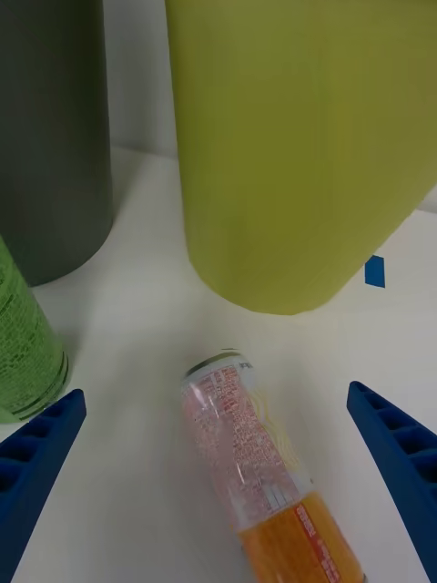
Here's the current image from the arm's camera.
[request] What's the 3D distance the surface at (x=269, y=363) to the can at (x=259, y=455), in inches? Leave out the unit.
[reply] 3.7
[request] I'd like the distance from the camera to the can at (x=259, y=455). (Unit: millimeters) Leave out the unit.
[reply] 184
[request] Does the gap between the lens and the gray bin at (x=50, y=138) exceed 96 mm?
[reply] yes
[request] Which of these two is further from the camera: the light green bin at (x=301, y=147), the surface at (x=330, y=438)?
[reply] surface at (x=330, y=438)
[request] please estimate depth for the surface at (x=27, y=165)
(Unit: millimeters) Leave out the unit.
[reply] 198
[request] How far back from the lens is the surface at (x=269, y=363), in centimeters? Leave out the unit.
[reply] 27.2
